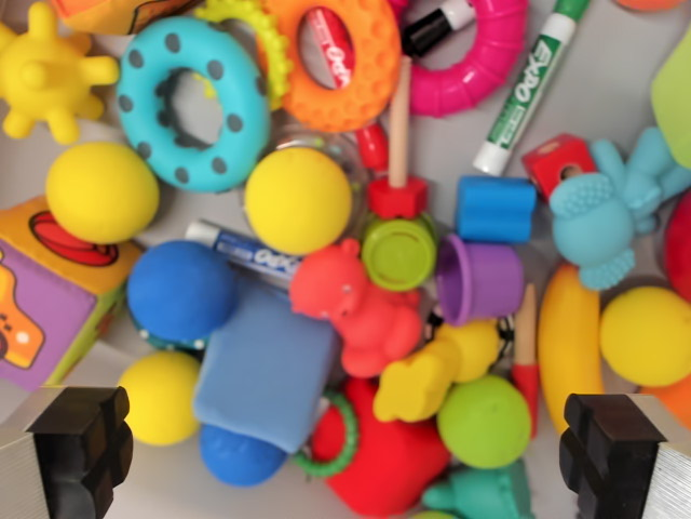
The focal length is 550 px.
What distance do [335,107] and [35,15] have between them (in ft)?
0.54

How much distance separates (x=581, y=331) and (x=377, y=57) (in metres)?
0.21

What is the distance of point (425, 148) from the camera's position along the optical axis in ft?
1.13

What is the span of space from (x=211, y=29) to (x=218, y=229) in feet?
0.40

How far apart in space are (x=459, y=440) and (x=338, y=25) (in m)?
0.26

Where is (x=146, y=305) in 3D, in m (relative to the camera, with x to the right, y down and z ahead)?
(-0.118, 0.025, 0.313)

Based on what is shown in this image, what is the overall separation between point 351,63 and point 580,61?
13.6 cm

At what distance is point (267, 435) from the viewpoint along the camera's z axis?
1.069 ft

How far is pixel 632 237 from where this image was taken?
324 mm

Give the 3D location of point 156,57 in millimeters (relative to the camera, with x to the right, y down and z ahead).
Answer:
(-107, -110, 299)

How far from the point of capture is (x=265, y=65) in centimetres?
30.8

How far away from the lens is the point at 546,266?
366 mm

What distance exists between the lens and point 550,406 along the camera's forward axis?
373mm

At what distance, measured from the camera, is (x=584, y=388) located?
35.3 centimetres

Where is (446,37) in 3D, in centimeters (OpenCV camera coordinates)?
(5.4, -12.9, 31.8)

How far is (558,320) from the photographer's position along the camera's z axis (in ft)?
1.14

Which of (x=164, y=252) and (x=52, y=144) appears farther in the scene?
(x=52, y=144)

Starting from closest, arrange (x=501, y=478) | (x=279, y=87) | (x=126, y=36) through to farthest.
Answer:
(x=279, y=87)
(x=126, y=36)
(x=501, y=478)

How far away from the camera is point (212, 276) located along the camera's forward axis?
1.050 ft

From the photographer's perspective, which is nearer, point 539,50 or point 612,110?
point 539,50

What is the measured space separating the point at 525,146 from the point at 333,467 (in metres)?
0.25

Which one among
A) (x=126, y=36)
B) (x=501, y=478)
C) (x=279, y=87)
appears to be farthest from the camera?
(x=501, y=478)

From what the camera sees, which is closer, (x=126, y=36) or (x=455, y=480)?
(x=126, y=36)
